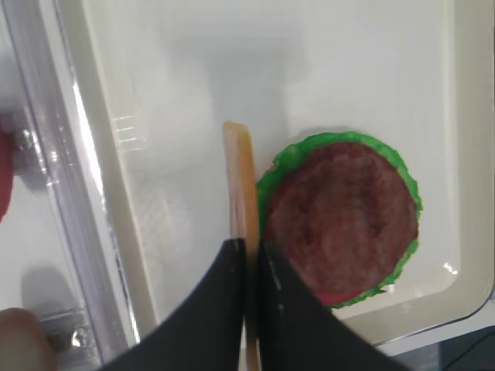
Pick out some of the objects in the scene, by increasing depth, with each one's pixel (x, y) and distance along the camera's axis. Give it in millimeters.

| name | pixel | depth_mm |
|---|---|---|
| toy burger patty | [345, 217] | 222 |
| clear plastic container | [59, 262] | 239 |
| white plastic tray | [416, 77] | 257 |

